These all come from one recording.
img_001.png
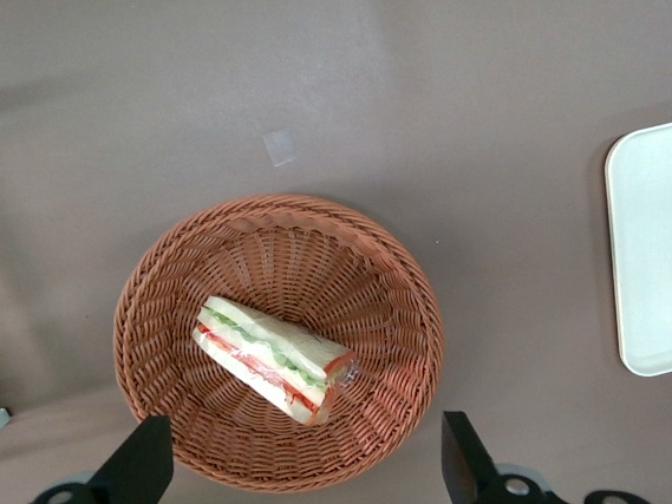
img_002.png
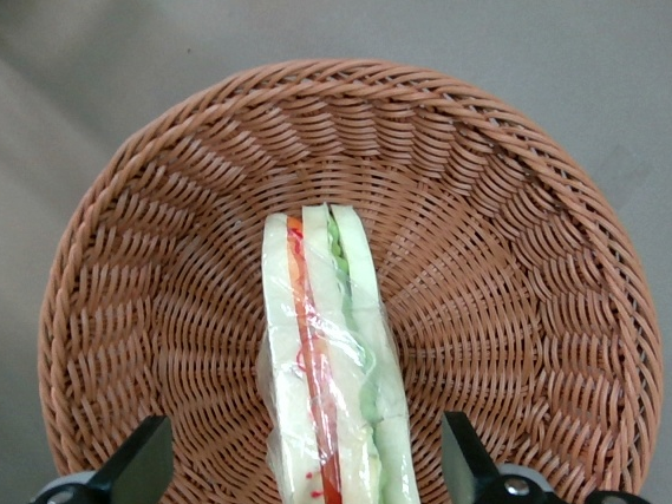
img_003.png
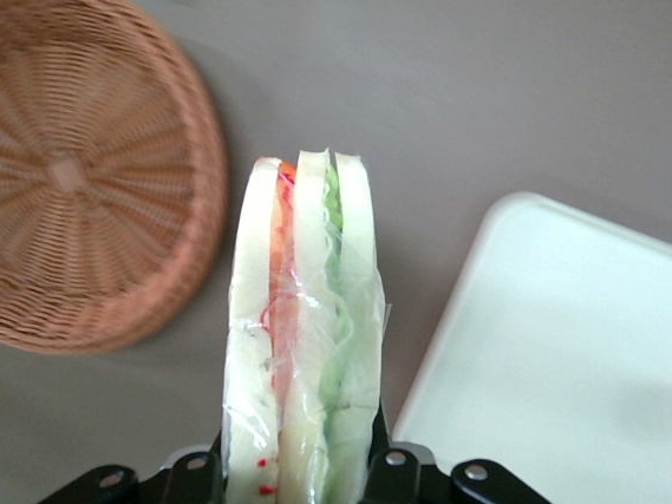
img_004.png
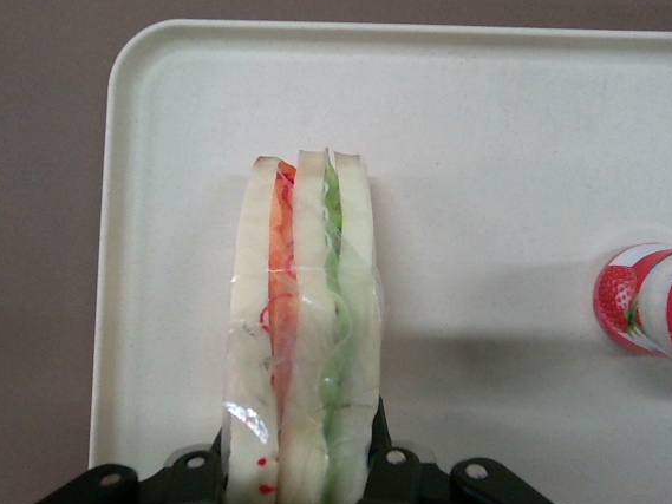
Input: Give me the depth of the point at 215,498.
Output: 3.7 inches.
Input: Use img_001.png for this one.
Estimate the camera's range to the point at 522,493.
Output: 3.9 inches.
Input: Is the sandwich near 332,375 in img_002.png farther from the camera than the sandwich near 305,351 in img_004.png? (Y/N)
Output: Y.
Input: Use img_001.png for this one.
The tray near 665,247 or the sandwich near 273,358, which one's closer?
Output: The sandwich.
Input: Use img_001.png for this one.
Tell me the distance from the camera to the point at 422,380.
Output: 16.9 inches.
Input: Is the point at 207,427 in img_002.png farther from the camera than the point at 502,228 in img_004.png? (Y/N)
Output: Y.
